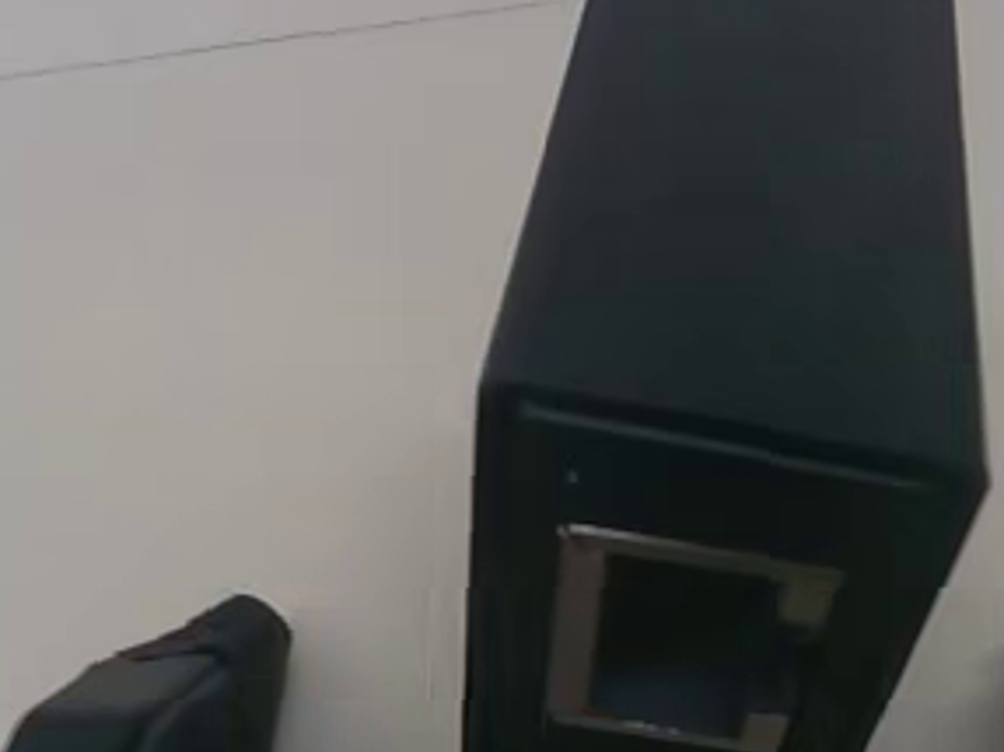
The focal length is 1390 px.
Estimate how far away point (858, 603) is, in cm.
6.3
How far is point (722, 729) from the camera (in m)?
0.069
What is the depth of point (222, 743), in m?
0.085
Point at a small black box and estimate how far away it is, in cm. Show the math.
Pixel: (729, 407)
Edge pixels: (480, 411), (980, 495)
Apparent span = √((980 − 480)² + (495 − 411)²) = 507 px
Physical span ≈ 2.2 cm
Distance from the camera = focal length × physical span / apparent span = 1390 × 2.2 / 507 = 6.0 cm
